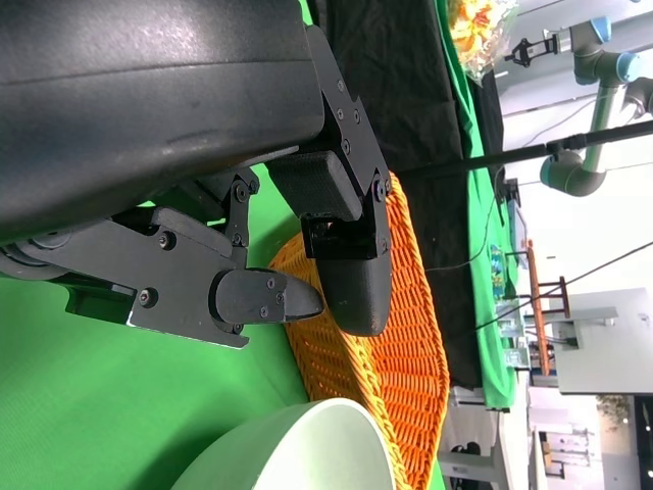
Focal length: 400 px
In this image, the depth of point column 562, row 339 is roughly 144 cm.
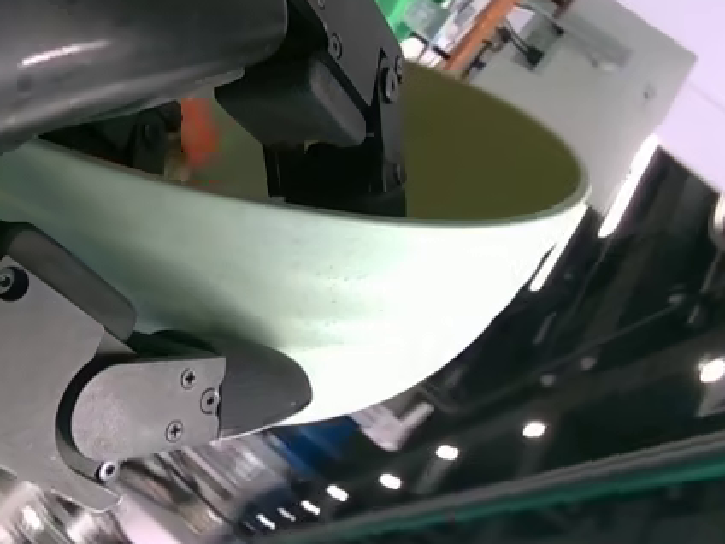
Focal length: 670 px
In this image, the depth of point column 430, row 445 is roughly 627 cm.
